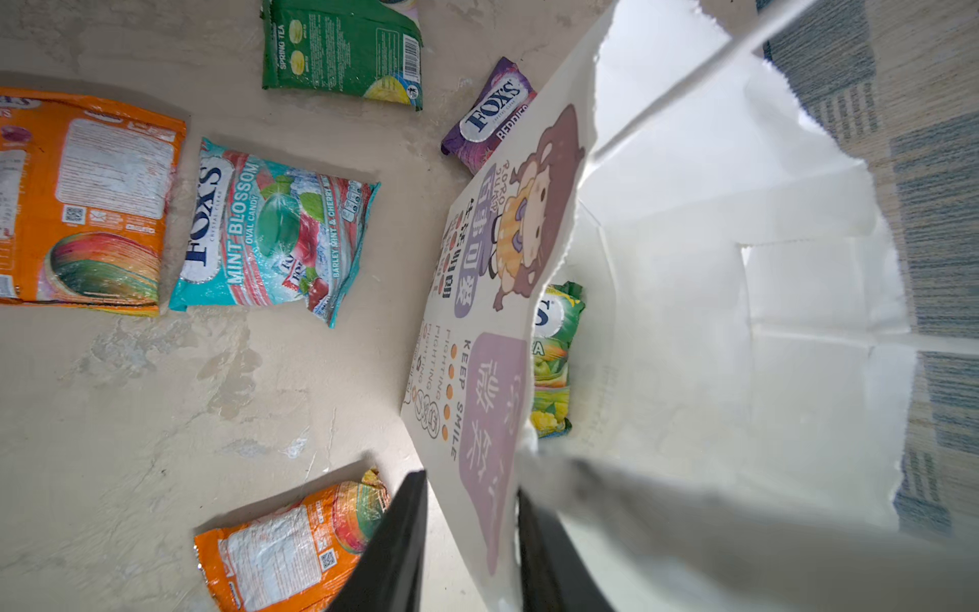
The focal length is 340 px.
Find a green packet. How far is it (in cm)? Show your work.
Location: (338, 45)
Edges: (264, 55), (419, 55)
Size in pixels = 419 − 264 = 155 px
Physical size ≈ 13.8 cm
Depth = focal length × physical size ÷ size in pixels = 340 × 13.8 ÷ 155 = 30.3 cm
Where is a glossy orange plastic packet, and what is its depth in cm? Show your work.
Location: (89, 154)
Edges: (75, 305), (94, 97)
Size in pixels = √((94 − 75)² + (305 − 97)²) = 209 px
Physical size ≈ 15.0 cm
Depth = focal length × physical size ÷ size in pixels = 340 × 15.0 ÷ 209 = 24.4 cm
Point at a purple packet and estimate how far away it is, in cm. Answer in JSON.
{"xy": [477, 134], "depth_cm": 35.2}
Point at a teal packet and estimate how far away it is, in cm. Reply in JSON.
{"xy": [280, 220], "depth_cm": 27.6}
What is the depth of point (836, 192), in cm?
13.9
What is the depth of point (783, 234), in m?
0.166
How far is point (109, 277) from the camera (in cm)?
25.8
